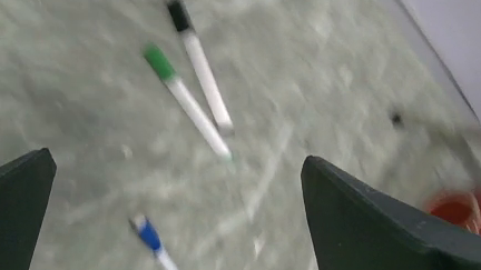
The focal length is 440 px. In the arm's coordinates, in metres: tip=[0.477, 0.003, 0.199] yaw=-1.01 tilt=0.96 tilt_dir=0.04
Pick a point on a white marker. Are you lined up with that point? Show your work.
White marker: at (141, 225)
Spot straight below the gripper: (36, 116)
Offset right in the picture ≈ 0.077 m
Offset up in the picture ≈ -0.088 m
Picture right, in the arm's axes = (cos(yaw), sin(yaw)) = (cos(-1.01), sin(-1.01)) = (0.532, -0.847)
Picture up, in the arm's axes = (-sin(yaw), cos(yaw)) = (0.847, 0.532)
Move = offset right × picture right + offset up × picture up = 0.077 × (0.532, -0.847) + (-0.088) × (0.847, 0.532) = (-0.034, -0.112) m
New position = tip + move = (0.477, 0.003) + (-0.034, -0.112) = (0.443, -0.109) m
Distance to move = √((-0.034)² + (-0.112)²) = 0.117 m
Lined up (within 0.02 m)? 0.117 ≥ 0.02, so no
